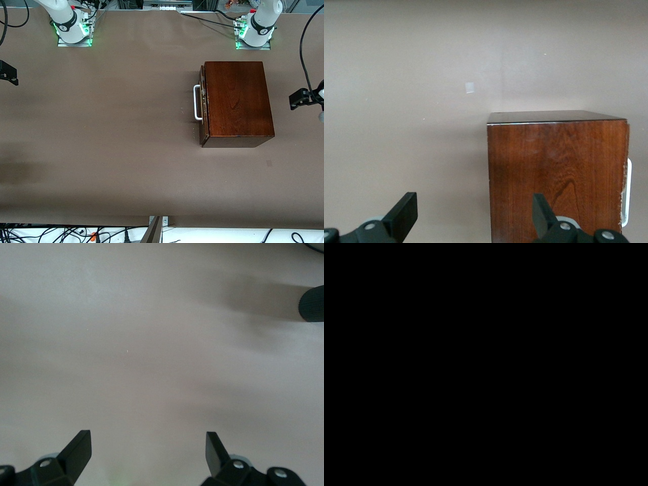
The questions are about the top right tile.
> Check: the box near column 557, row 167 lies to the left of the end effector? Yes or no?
no
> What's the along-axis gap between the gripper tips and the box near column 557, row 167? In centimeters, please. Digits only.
20.2
